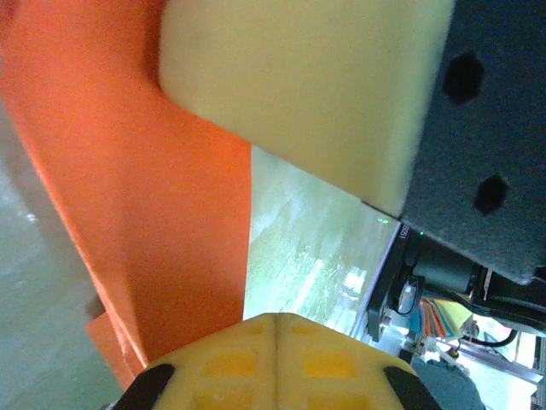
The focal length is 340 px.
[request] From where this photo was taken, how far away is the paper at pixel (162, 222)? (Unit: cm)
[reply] 6.4 cm, roughly.
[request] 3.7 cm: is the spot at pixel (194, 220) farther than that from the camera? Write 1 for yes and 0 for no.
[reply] 1
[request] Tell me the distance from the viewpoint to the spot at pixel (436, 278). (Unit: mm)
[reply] 307 mm or so.
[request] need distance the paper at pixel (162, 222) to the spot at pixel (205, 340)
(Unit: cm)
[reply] It comes to 2.9 cm.
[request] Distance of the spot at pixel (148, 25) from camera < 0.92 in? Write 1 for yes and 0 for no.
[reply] 0
